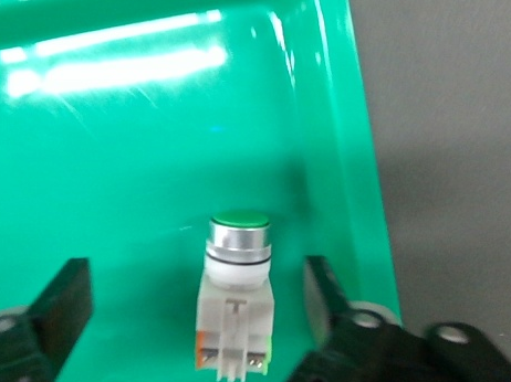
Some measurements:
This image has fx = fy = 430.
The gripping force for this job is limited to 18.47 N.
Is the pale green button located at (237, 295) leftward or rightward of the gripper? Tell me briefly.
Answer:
right
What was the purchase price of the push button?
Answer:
The photo cannot show what the push button cost.
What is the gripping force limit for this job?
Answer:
18.47 N.
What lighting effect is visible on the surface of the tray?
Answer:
Bright, glossy reflections.
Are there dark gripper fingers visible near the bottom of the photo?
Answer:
Yes, there are.
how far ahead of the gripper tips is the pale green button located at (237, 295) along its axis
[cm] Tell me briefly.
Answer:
The pale green button located at (237, 295): 0.7 cm.
